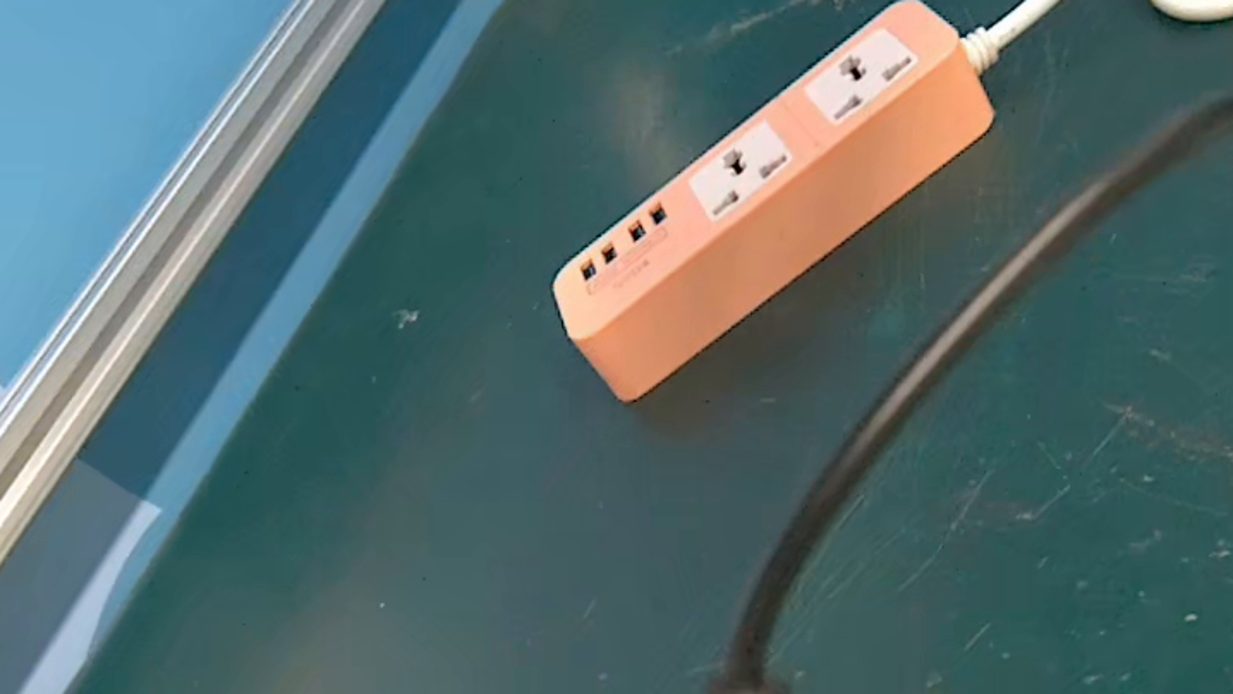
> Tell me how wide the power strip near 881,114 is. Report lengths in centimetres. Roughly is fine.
5 centimetres.
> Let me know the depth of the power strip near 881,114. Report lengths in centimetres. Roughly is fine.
36 centimetres.
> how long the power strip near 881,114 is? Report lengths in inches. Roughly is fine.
6 inches.
